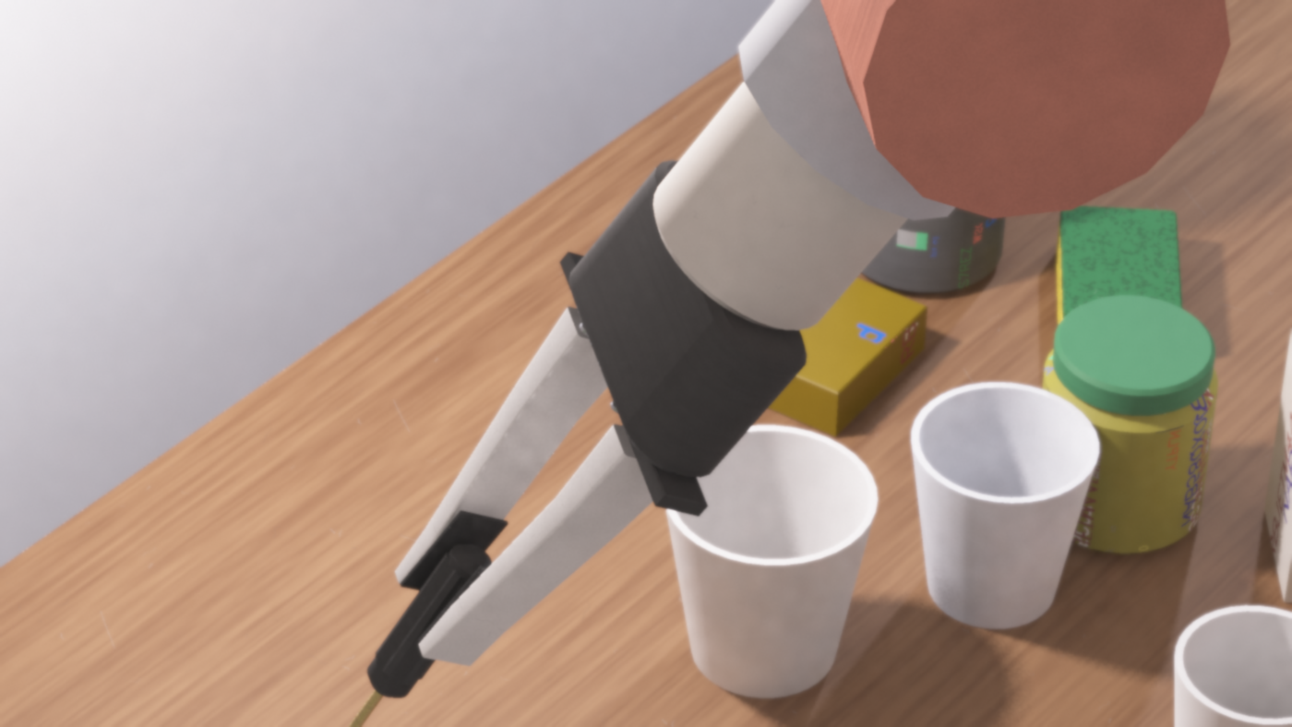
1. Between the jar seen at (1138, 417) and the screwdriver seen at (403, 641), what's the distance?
50 centimeters
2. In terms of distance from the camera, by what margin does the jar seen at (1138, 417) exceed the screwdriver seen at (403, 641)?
39 centimeters
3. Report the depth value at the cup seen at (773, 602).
159 centimeters
